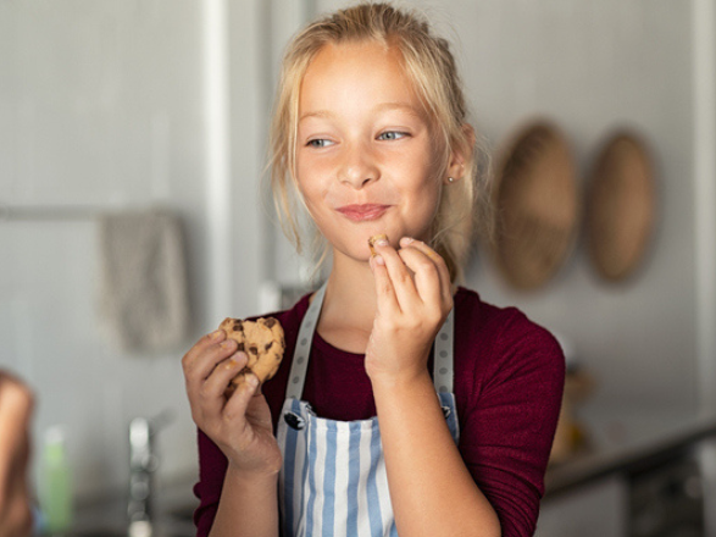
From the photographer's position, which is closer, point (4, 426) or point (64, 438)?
point (4, 426)

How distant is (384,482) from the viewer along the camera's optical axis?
73 cm

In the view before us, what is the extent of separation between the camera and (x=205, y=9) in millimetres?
2112

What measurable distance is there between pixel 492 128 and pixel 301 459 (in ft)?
7.29

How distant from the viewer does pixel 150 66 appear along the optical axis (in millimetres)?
2015

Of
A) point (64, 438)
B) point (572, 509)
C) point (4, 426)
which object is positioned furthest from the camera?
point (572, 509)

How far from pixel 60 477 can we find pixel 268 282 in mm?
660

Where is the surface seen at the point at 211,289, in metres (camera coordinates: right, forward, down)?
(-0.32, 2.15, 0.05)

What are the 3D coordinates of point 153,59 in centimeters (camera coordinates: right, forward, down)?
(-42, 202, -43)

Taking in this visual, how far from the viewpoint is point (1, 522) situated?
398 mm

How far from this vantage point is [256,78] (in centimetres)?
217

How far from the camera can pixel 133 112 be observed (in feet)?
6.51

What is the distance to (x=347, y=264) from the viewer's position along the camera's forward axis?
2.39 ft

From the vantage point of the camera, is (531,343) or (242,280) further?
(242,280)

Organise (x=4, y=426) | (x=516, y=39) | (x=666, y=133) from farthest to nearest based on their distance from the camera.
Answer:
(x=666, y=133), (x=516, y=39), (x=4, y=426)

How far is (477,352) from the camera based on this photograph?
0.74 m

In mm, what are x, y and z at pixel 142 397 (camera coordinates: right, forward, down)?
(-445, 2023, 266)

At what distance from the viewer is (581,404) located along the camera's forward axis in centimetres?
328

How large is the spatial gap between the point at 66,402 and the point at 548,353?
53.6 inches

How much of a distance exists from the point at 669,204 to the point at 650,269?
33cm

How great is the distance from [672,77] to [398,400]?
350 centimetres

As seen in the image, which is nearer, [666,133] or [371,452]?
[371,452]

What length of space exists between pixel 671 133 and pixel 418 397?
11.4ft
